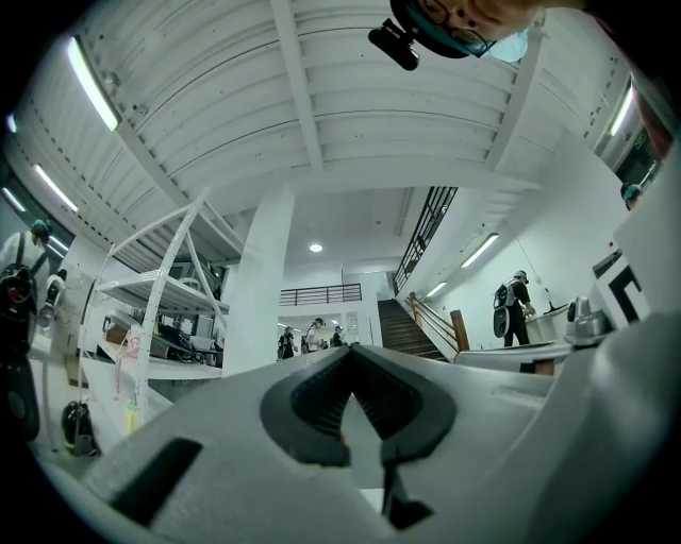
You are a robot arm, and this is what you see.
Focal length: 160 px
nearer the camera, the spot at (413, 177) or the spot at (365, 266) - The spot at (413, 177).
farther of the spot at (326, 279) and the spot at (374, 219) - The spot at (326, 279).
the spot at (374, 219) → the spot at (414, 211) length - 1.65 meters.
distance from camera to the spot at (254, 136) - 1.14 meters.
the spot at (382, 199) depth estimate - 5.18 meters.
real distance the spot at (326, 279) to the spot at (254, 136) - 6.05 meters.
lens-to-spot at (414, 211) distance - 5.81 meters.
spatial distance the spot at (365, 266) to the spot at (413, 177) - 6.15 meters.
